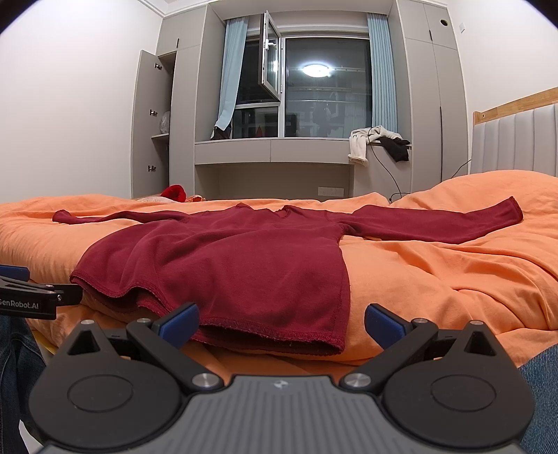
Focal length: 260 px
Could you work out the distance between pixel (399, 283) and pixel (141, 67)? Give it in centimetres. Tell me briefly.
The Euclidean distance from pixel (399, 283) to pixel (141, 67) measures 273 cm.

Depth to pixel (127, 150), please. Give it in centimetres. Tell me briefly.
From the lens, pixel (127, 150) is about 189 cm away.

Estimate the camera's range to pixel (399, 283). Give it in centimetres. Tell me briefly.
In camera coordinates, pixel (399, 283) has a depth of 25 cm.

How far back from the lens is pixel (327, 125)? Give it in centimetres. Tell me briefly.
Looking through the camera, pixel (327, 125) is about 266 cm away.

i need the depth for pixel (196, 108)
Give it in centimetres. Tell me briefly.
From the viewpoint of this photo, pixel (196, 108) is 201 cm away.

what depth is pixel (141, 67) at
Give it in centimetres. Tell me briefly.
Pixel (141, 67) is at a depth of 177 cm.

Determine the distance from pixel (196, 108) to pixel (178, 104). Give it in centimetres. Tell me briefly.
distance from pixel (196, 108) to pixel (178, 104) is roughly 20 cm

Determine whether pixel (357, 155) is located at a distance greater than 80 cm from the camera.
Yes.

